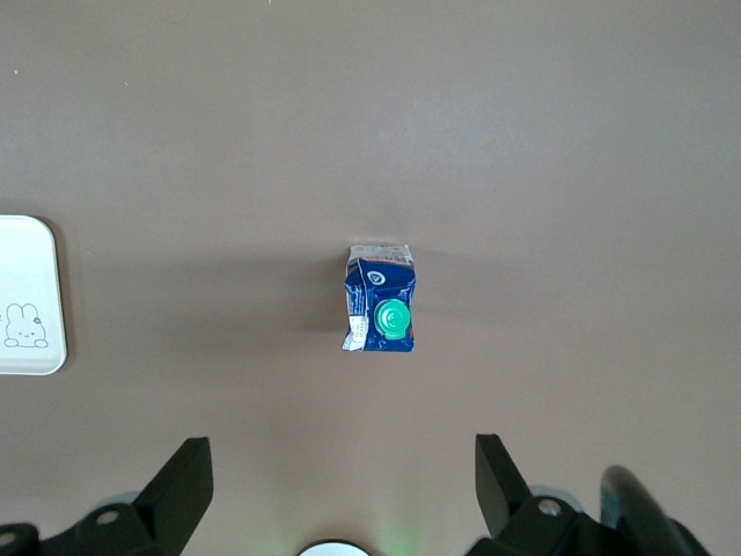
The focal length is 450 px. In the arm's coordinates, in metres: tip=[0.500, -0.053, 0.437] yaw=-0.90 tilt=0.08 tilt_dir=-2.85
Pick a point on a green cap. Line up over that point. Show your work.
Green cap: at (391, 315)
Where the gripper would land: (366, 295)
Error right in the image ≈ 0.023 m
Error up in the image ≈ -0.018 m
Image right, in the arm's axes = (cos(yaw), sin(yaw)) = (cos(-0.90), sin(-0.90)) = (0.622, -0.783)
Image up, in the arm's axes = (-sin(yaw), cos(yaw)) = (0.783, 0.622)
Move = error right × image right + error up × image up = 0.023 × (0.622, -0.783) + (-0.018) × (0.783, 0.622) = (0.000, -0.029) m
New position = tip + move = (0.500, -0.053) + (0.000, -0.029) = (0.500, -0.082) m
Distance to move = √(0.000² + (-0.029)²) = 0.029 m
Already lined up (within 0.02 m)? 0.029 ≥ 0.02, so no
